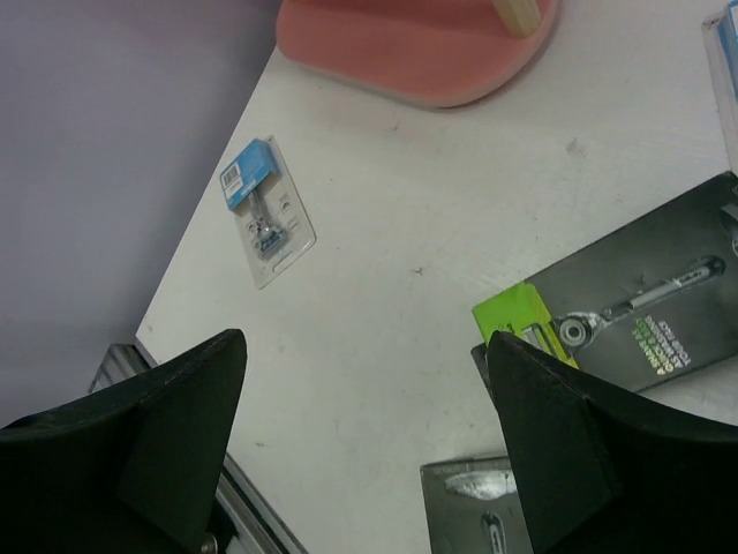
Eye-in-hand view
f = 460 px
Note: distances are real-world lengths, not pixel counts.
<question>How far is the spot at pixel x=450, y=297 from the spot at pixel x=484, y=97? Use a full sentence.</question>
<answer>The segment joining the spot at pixel x=450, y=297 and the spot at pixel x=484, y=97 has a length of 199 mm.</answer>
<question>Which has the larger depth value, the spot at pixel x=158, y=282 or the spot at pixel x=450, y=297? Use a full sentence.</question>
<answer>Of the spot at pixel x=158, y=282 and the spot at pixel x=450, y=297, the camera is farther from the spot at pixel x=158, y=282.</answer>
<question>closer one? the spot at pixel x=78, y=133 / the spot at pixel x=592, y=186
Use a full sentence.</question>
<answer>Checking the spot at pixel x=78, y=133 against the spot at pixel x=592, y=186, the one with less depth is the spot at pixel x=592, y=186.</answer>
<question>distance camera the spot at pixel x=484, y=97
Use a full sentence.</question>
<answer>The spot at pixel x=484, y=97 appears at a camera distance of 440 mm.</answer>
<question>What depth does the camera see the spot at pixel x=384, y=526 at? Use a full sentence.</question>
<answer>Looking through the camera, the spot at pixel x=384, y=526 is about 392 mm away.</answer>
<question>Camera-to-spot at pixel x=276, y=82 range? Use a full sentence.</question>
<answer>The spot at pixel x=276, y=82 lies at roughly 641 mm from the camera.</answer>
